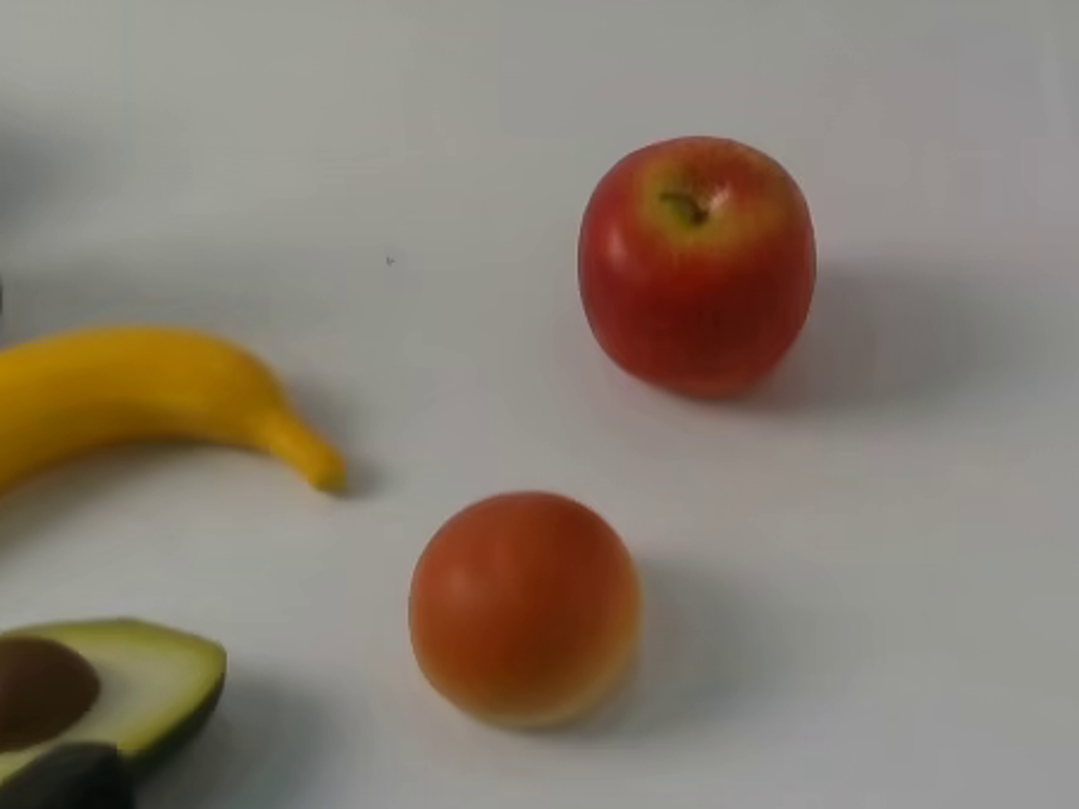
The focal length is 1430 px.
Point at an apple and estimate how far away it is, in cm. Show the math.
Pixel: (695, 239)
Edge pixels: (697, 137), (697, 394)
Span in pixels = 394 - 137 = 257 px
Real span ≈ 8.4 cm
Depth = focal length · real span / span in pixels = 1430 · 8.4 / 257 = 46.7 cm
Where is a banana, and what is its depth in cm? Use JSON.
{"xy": [39, 404], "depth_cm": 46.0}
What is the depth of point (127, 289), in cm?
53.3
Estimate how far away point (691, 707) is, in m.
0.410
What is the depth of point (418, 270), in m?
0.536
